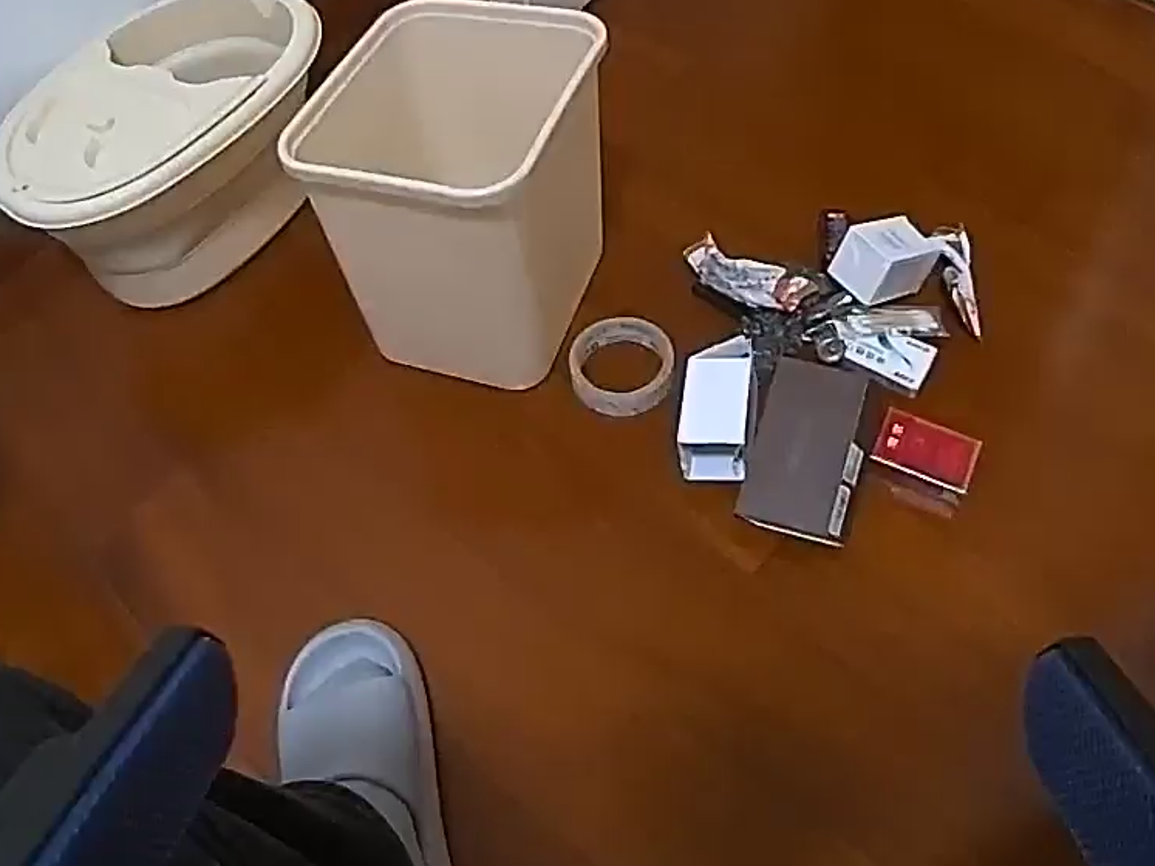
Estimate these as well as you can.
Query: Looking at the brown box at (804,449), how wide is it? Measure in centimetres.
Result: 9.1 centimetres
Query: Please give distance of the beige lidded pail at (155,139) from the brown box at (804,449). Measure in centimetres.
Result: 63.3 centimetres
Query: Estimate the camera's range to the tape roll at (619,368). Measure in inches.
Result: 33.4 inches
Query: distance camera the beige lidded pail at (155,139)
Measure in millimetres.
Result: 782 millimetres
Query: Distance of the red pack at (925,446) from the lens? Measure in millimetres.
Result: 759 millimetres
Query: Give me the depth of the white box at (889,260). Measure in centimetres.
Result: 81.6 centimetres
